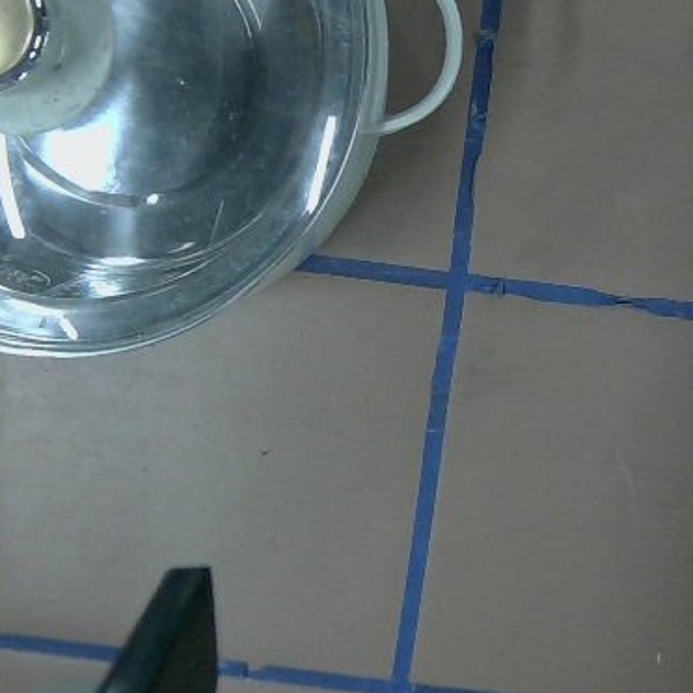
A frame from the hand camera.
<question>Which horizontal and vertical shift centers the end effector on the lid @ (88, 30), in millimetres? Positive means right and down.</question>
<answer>(-118, -122)</answer>
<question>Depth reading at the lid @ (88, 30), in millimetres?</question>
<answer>287</answer>
